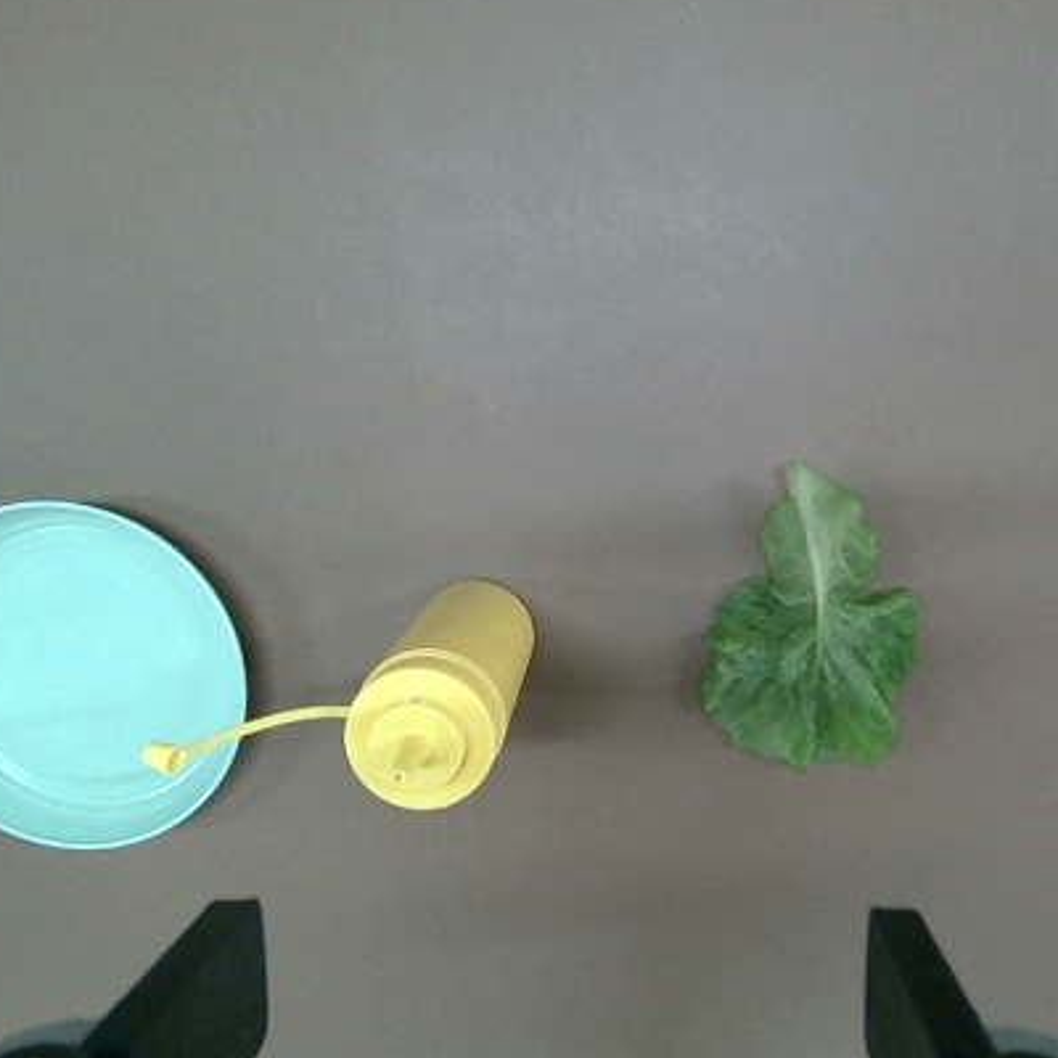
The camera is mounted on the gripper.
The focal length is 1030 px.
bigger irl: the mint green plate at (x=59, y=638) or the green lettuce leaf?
the mint green plate
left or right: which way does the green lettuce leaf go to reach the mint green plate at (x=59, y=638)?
left
